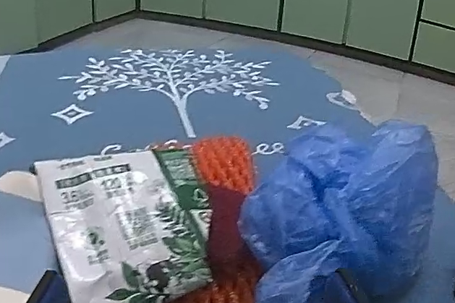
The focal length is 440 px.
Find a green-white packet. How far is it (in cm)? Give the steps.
Pixel: (129, 219)
Edge pixels: (56, 246), (210, 208)
Size in pixels = √((210 - 56)² + (246 - 208)²) = 159 px
Actual size ≈ 6.4 cm
Distance from the camera = focal length · actual size / size in pixels = 440 · 6.4 / 159 = 17.7 cm
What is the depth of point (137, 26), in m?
2.475
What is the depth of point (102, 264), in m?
0.162
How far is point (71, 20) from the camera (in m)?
2.157
